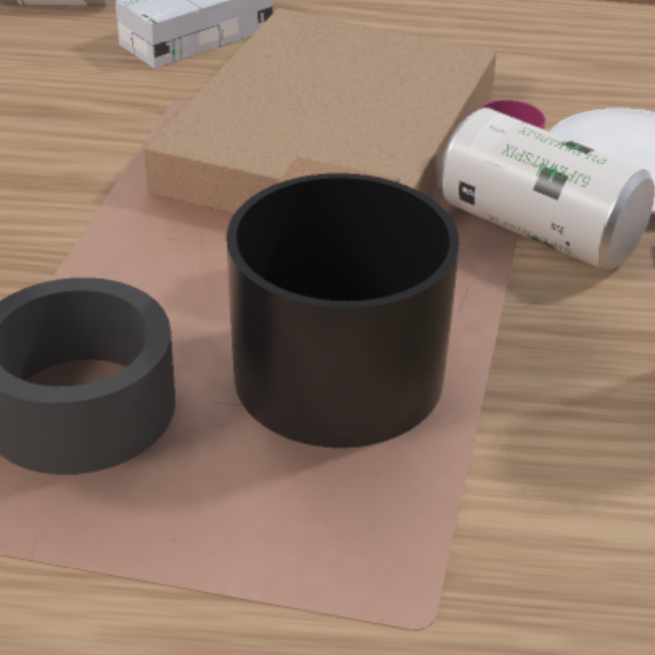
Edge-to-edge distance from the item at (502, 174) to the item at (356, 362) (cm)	9.9
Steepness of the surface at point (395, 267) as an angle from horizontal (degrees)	89
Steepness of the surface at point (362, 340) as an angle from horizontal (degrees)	90
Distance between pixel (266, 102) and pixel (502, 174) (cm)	18.4
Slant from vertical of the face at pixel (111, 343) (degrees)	0
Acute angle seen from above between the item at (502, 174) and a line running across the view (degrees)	38
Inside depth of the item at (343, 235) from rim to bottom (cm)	9.1
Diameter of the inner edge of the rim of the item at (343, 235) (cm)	10.8
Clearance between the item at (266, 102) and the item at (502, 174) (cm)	0.9
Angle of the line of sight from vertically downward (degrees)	51
